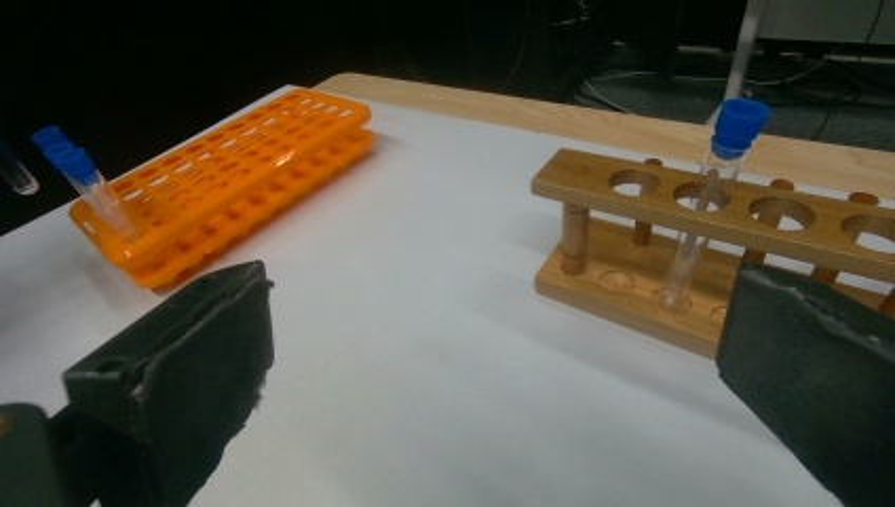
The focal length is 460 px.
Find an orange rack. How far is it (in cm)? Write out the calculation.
Position in the image: (205, 193)
Opposite edges: (104, 253), (369, 111)
Span in the image = √((369 - 104)² + (253 - 111)²) = 301 px
True span ≈ 23.7 cm
Depth = focal length × true span / span in the image = 460 × 23.7 / 301 = 36.2 cm
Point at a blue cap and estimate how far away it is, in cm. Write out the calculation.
Position in the image: (744, 115)
Opposite edges: (732, 151), (749, 99)
Span in the image = √((749 - 732)² + (151 - 99)²) = 55 px
True span ≈ 2.1 cm
Depth = focal length × true span / span in the image = 460 × 2.1 / 55 = 17.6 cm
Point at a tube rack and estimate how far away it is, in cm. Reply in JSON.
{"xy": [600, 273], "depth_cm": 27.1}
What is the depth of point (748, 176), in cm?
33.6
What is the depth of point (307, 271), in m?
0.342
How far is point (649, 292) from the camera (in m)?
0.255
